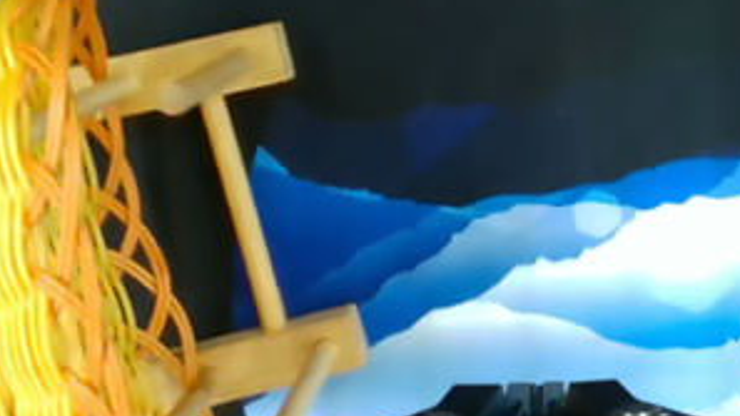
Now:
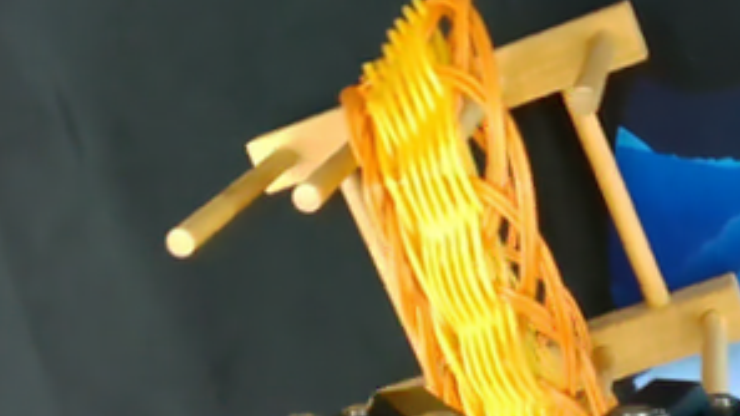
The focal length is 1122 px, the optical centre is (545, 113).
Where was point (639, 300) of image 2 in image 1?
[255, 323]
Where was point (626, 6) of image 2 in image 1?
[277, 26]
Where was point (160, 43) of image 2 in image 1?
out of view
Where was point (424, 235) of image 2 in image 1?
out of view
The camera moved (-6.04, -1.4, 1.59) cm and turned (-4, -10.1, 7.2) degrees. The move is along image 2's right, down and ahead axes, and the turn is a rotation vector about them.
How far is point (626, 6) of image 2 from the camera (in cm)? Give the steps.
Same point in image 1: (277, 26)
Lens distortion: small
With the camera's turn undone = (277, 26) rotated by (4, 10.1, -7.2) degrees = (465, -29)
Parallax in x = 465 − 626 = -161 px
Pixels from centre = 465 − 545 = -80 px
Depth = (focal length × move right − pixels from centre × move ahead) ÷ parallax = (1122 × (-6.04) − (-80) × 1.59) ÷ (-161) = (-6776.88 − (-127.2)) ÷ (-161) = -6649.68 ÷ (-161) = 41.3 cm
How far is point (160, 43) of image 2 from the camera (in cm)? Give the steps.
Same point in image 1: out of view, so can't triangulate
Depth ≈ 44.0 cm
